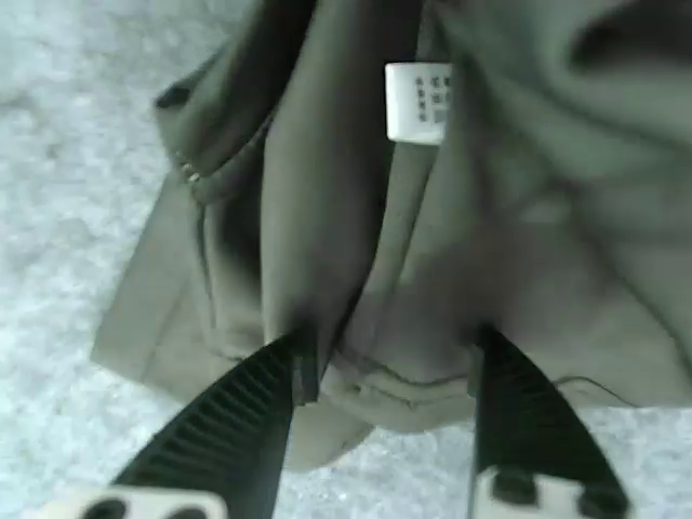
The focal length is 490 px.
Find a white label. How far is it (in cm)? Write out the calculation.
Position in the image: (418, 92)
Edge pixels: (417, 63), (417, 143)
Size in pixels = 143 - 63 = 80 px
Physical size ≈ 1.9 cm
Distance from the camera = focal length · physical size / size in pixels = 490 · 1.9 / 80 = 11.6 cm
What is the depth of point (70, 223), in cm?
14.5
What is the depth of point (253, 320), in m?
0.150
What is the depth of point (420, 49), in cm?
12.1
